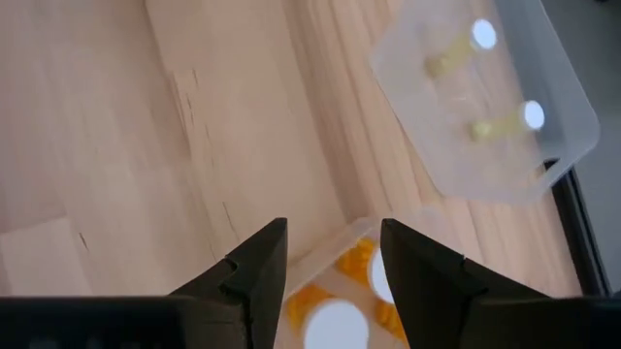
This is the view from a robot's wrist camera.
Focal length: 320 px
Distance the end effector must still advance to draw even with the white cap seen at (335, 324)?
61 mm
